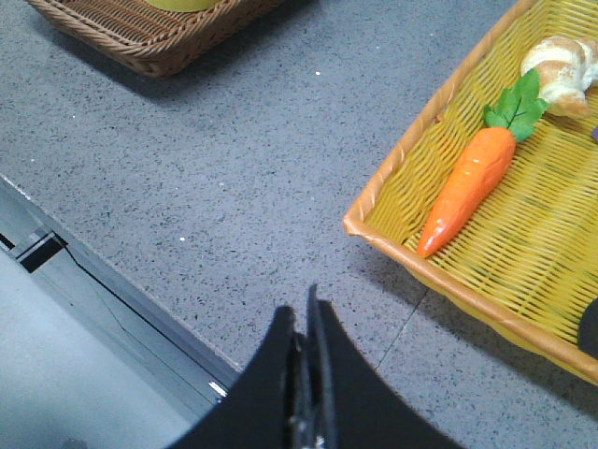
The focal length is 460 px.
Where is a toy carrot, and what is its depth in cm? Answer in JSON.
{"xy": [482, 164], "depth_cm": 36.9}
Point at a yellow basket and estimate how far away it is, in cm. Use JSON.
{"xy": [519, 267], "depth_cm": 35.5}
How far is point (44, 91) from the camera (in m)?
0.464
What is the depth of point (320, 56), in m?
0.513
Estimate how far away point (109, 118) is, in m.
0.444
